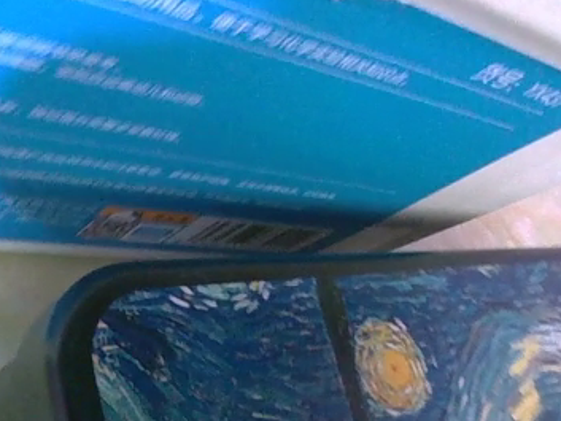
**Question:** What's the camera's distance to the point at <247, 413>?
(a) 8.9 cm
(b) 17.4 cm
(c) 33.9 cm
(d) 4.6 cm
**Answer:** (a)

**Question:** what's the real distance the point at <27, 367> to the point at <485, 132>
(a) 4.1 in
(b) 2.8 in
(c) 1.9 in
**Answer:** (a)

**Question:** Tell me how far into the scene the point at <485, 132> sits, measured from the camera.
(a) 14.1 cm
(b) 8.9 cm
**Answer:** (a)

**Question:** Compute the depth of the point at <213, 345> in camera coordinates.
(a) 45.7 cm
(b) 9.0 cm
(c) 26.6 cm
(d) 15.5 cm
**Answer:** (b)

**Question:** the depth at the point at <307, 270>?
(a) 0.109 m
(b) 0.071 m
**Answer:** (a)

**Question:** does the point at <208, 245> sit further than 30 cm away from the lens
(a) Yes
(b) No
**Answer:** (b)

